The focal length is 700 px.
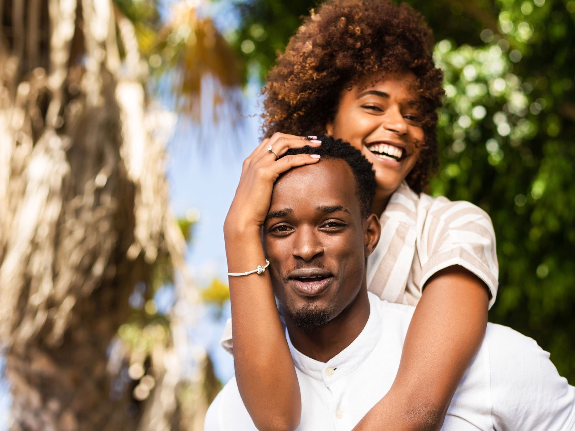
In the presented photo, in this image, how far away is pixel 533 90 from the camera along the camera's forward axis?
5175 millimetres

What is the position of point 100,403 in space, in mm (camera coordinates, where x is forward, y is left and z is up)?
(5656, 1488, -1502)

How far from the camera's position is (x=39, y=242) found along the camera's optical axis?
16.3ft

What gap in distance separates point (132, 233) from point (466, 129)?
273cm

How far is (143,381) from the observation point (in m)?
5.89

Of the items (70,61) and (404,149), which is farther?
(70,61)

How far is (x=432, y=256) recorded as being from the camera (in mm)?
2172

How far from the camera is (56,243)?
5.08m

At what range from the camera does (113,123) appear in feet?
17.9

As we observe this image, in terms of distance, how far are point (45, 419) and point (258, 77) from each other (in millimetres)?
3638

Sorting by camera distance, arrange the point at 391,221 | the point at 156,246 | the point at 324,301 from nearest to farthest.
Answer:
the point at 324,301 → the point at 391,221 → the point at 156,246

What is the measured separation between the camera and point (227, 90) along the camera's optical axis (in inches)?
238

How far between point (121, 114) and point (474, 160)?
2785mm

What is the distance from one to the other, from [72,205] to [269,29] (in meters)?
2.55

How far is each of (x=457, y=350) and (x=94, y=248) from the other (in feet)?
12.6

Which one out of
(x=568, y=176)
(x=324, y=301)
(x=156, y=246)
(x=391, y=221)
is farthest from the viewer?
(x=156, y=246)

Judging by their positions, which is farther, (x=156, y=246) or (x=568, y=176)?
(x=156, y=246)

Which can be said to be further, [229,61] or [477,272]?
[229,61]

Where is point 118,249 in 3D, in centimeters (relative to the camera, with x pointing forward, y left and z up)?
(558, 133, -27)

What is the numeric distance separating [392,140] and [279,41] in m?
4.09

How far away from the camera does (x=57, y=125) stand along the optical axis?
17.8 ft

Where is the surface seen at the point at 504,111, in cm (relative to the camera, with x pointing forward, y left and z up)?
(543, -171, 82)

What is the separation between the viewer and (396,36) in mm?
2742
